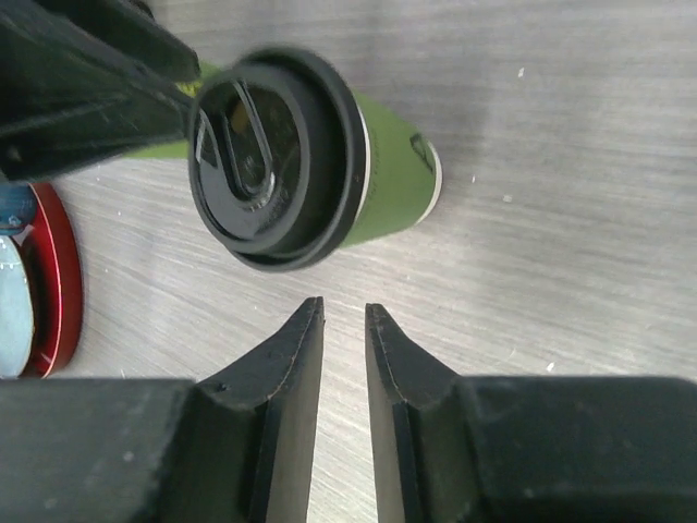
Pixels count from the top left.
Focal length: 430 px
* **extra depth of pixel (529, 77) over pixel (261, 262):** 43mm.
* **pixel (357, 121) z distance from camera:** 152mm.
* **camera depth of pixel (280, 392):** 71mm.
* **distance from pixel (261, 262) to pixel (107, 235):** 382mm.
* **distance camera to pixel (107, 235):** 471mm.
